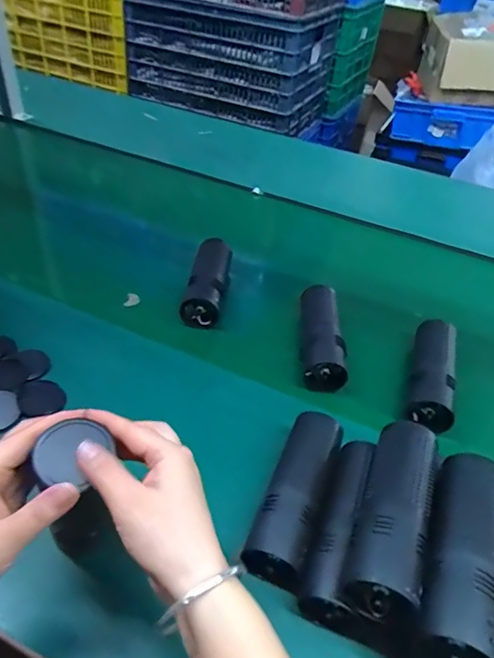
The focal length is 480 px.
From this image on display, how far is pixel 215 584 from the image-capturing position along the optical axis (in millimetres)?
273

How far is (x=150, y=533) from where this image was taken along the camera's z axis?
0.921 feet

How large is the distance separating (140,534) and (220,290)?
1.466 ft

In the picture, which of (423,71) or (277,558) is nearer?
(277,558)

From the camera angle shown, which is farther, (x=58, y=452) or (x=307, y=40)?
(x=307, y=40)

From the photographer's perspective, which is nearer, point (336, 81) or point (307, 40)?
point (307, 40)

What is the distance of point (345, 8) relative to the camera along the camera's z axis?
6.251ft

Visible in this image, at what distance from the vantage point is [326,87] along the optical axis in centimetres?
202.6

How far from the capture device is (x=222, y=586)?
27.4cm

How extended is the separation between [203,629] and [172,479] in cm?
8.3

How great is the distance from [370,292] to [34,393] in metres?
1.737

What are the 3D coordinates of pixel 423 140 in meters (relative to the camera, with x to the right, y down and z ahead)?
(0.683, -0.730, 1.864)

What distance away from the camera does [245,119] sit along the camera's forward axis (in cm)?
171.2

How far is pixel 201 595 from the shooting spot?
26.9cm

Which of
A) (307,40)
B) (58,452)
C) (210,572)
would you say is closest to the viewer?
(210,572)

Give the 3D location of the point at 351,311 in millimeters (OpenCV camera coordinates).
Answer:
(467, -81, 2161)

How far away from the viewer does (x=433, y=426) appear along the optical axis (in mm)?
563

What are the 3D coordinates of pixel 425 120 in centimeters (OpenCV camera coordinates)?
(67.6, -79.2, 183.0)

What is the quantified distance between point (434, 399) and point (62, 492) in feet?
1.427

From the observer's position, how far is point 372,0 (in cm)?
208.4

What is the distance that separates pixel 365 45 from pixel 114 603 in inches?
95.81

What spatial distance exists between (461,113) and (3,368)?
1.837 metres

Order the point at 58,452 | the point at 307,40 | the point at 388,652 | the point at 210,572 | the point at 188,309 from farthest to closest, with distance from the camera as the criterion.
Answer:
the point at 307,40
the point at 188,309
the point at 388,652
the point at 58,452
the point at 210,572
